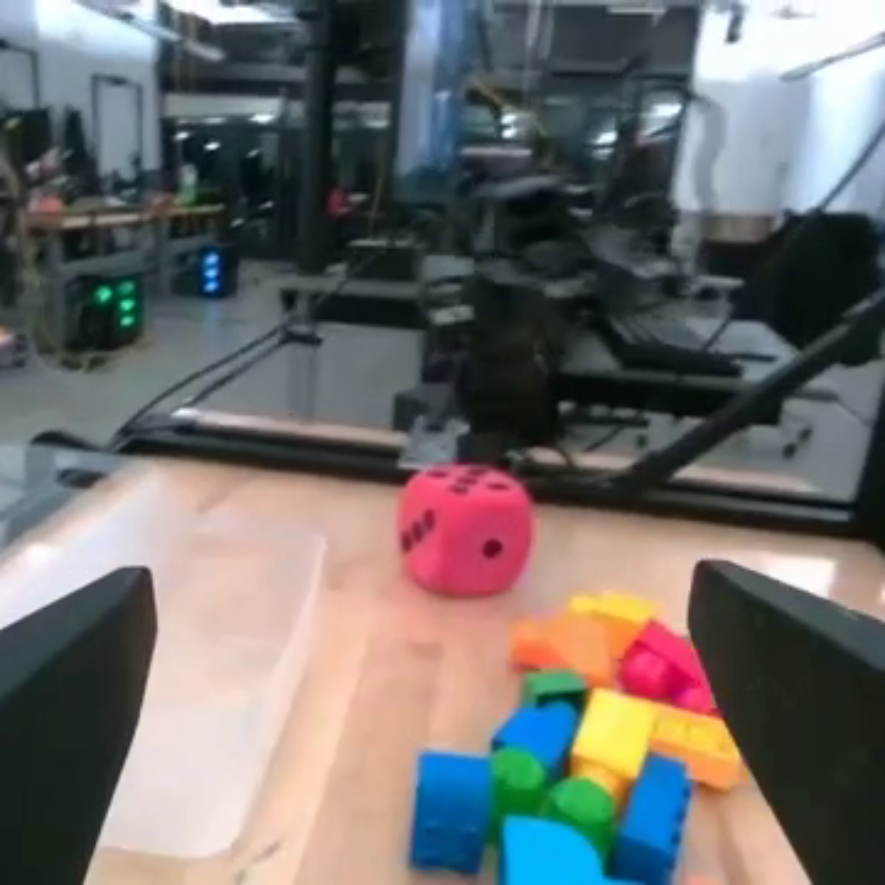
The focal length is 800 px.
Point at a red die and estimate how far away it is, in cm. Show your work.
Position in the image: (465, 515)
Endpoints: (399, 531), (532, 531)
Apparent size = 532 - 399 = 133 px
Physical size ≈ 9.9 cm
Depth = focal length · physical size / apparent size = 800 · 9.9 / 133 = 59.5 cm
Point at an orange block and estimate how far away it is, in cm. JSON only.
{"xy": [689, 738], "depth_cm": 41.0}
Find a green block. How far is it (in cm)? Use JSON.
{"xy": [578, 807], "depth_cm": 34.3}
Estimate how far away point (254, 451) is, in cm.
82.8
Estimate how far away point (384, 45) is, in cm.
113.4
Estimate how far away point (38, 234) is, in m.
4.589
